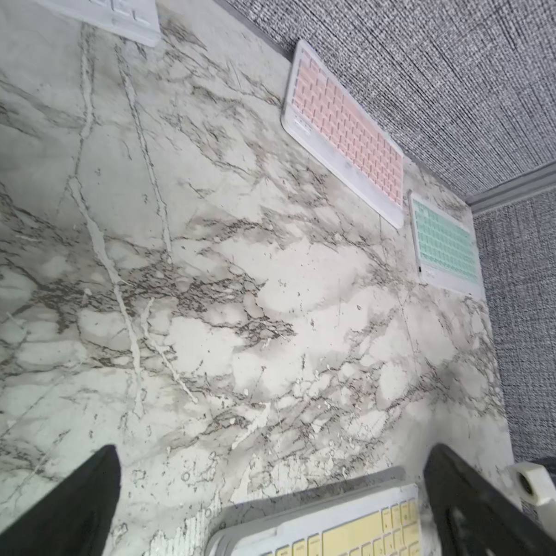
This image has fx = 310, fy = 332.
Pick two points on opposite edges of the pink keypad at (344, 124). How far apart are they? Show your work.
Physical size ≈ 23.0 cm
Edges: (297, 74), (401, 185)
Size in the image = √((401 − 297)² + (185 − 74)²) = 152 px
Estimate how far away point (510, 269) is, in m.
0.695
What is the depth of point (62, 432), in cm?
17.6
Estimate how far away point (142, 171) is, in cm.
23.9
